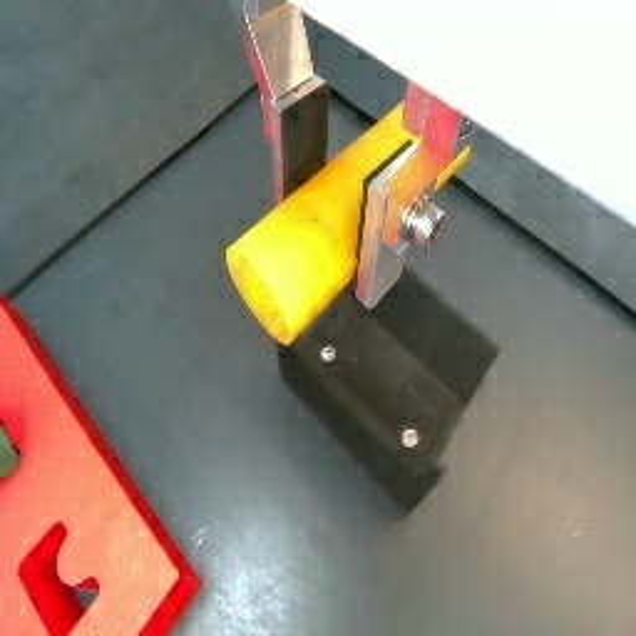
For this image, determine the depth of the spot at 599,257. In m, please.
0.33 meters
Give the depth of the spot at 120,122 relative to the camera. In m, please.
0.36 meters
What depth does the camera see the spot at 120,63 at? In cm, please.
35 centimeters
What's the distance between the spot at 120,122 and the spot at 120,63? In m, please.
0.04 meters
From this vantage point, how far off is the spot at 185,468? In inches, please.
11 inches
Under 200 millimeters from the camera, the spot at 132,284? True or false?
false
